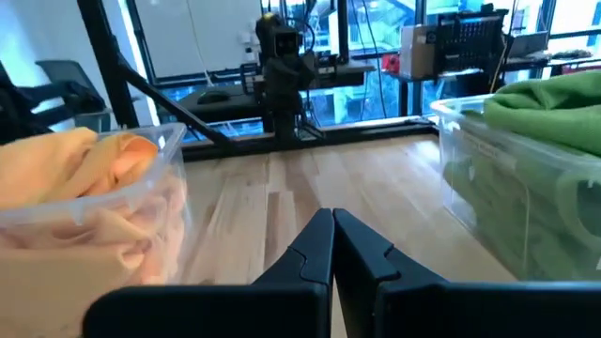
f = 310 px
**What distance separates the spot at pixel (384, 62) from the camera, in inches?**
110.1 inches

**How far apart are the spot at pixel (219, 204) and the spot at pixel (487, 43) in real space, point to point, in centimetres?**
239.7 centimetres

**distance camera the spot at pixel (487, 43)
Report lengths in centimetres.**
217.3 centimetres

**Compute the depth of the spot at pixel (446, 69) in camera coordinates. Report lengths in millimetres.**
2228 millimetres

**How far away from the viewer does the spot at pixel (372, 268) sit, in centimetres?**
6.5 centimetres

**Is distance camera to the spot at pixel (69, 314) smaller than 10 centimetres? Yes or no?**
no

